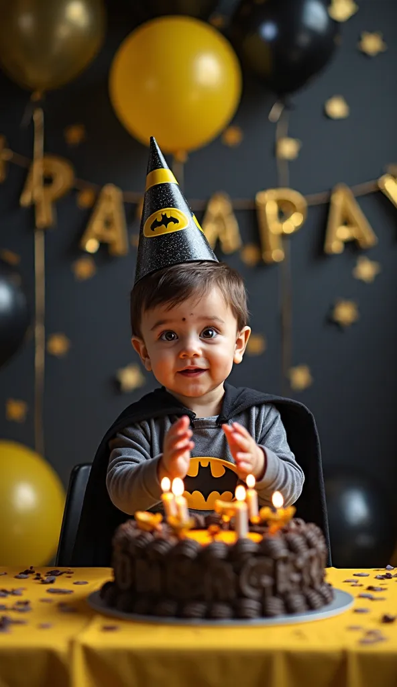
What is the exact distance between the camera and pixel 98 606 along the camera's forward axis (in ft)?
3.53

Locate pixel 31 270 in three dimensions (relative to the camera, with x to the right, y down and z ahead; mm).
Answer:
(-686, -299, 3504)

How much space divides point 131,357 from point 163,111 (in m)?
1.03

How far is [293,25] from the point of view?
2.98 metres

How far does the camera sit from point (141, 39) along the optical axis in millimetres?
3008

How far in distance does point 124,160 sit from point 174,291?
2050 millimetres

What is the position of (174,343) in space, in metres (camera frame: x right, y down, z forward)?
(-0.04, 0.00, 1.57)

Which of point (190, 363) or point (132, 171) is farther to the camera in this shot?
point (132, 171)

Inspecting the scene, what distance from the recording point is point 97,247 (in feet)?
11.5

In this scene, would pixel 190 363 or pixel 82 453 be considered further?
pixel 82 453

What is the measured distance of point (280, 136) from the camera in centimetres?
351

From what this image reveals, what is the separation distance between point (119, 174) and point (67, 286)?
51cm

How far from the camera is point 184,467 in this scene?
1.26 metres

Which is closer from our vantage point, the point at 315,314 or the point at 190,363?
the point at 190,363

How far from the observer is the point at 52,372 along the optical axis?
138 inches

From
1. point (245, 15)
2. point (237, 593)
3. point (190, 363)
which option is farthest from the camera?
point (245, 15)

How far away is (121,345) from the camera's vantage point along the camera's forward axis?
11.4 ft

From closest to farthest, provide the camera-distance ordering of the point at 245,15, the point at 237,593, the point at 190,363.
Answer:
1. the point at 237,593
2. the point at 190,363
3. the point at 245,15

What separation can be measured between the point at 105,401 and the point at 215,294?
1.95m

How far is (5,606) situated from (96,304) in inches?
96.4

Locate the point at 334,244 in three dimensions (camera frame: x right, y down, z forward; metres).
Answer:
(0.55, -0.40, 3.42)

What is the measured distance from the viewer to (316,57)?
306 centimetres

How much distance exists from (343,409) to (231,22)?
158cm
